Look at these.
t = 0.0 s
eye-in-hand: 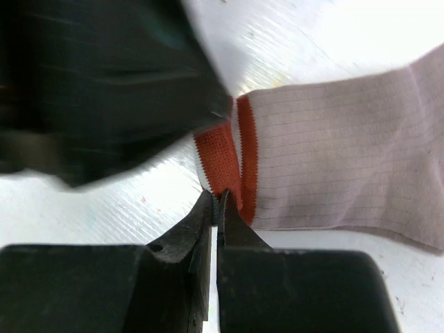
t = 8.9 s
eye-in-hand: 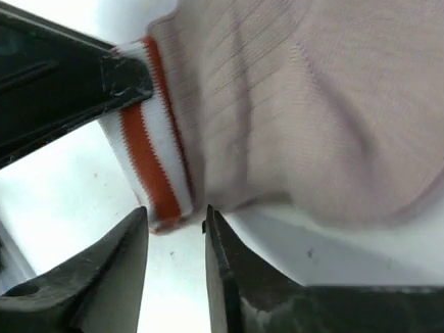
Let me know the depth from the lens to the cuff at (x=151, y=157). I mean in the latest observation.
15.7 centimetres.

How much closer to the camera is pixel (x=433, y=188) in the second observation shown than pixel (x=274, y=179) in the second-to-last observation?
4.6 centimetres.

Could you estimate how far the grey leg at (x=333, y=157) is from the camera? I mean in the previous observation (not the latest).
14.6 centimetres.

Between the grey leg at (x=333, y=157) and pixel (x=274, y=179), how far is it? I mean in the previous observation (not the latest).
3.4 centimetres.

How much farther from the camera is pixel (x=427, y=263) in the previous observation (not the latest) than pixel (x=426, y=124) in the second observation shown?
4.7 centimetres.

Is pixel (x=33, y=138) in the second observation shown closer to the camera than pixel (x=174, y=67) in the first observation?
No.

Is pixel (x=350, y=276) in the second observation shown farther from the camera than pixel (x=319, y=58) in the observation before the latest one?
No.

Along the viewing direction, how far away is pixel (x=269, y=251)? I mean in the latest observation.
14.8 centimetres.

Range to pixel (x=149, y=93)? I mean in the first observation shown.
8.5 centimetres.

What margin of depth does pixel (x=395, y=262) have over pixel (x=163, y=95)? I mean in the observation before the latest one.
6.1 centimetres.

